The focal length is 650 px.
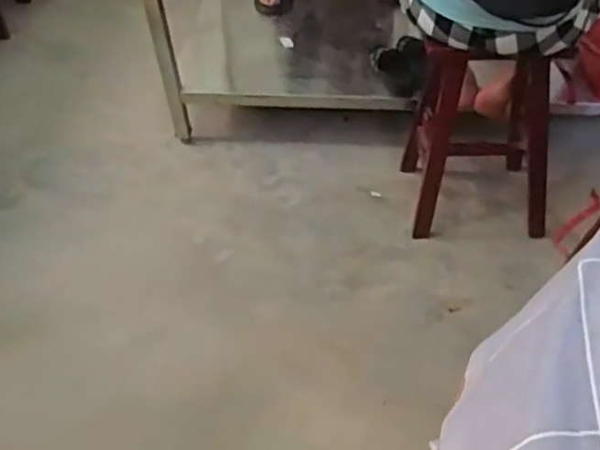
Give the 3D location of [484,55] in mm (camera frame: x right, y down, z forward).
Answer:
(418, -378, 1424)

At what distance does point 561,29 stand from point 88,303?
1.29m

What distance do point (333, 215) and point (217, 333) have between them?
451mm

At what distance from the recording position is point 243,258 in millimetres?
1732

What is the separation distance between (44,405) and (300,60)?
1.58m

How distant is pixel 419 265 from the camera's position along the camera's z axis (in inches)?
65.08

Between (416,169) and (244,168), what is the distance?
509 mm

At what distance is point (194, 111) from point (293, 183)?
1.306 feet

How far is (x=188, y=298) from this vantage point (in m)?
1.69

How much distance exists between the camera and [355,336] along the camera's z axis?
1540mm

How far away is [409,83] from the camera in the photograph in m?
1.95

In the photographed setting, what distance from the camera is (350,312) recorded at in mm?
1587

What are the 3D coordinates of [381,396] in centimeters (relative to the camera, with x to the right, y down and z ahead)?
(18.6, 38.0, 141.9)

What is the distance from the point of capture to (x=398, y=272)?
1641mm

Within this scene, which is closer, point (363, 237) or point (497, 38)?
point (497, 38)

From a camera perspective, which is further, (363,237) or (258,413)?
(363,237)

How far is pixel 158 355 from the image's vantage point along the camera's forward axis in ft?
5.22

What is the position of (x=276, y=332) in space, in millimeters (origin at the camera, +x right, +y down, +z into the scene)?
(-47, 263, 1598)

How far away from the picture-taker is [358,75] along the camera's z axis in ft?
8.45

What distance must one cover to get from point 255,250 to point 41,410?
2.022 ft
